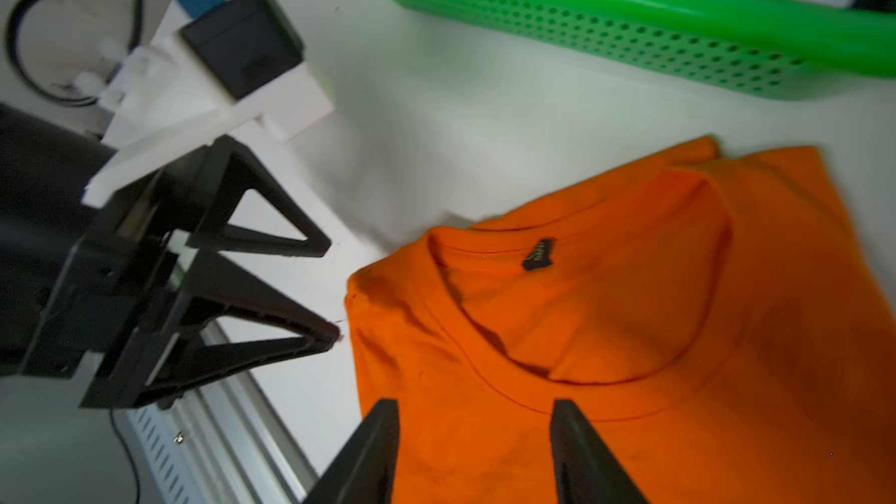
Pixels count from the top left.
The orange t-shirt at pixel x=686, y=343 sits twelve centimetres from the gripper's fingertips.
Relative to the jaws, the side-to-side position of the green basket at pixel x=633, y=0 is six centimetres right.
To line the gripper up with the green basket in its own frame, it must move ten centimetres up.
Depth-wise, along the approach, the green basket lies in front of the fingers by eight centimetres.
